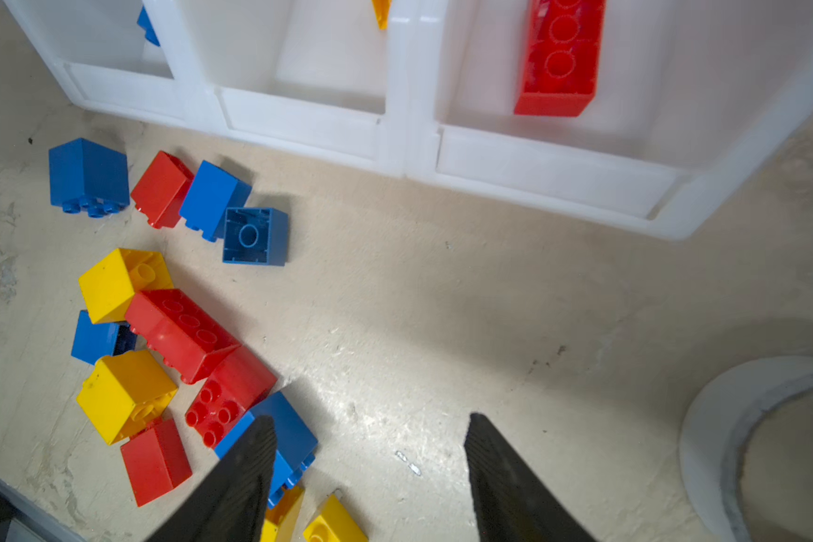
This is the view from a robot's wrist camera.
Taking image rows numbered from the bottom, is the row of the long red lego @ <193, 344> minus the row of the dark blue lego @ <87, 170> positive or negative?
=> negative
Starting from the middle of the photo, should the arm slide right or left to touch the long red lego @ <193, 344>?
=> left
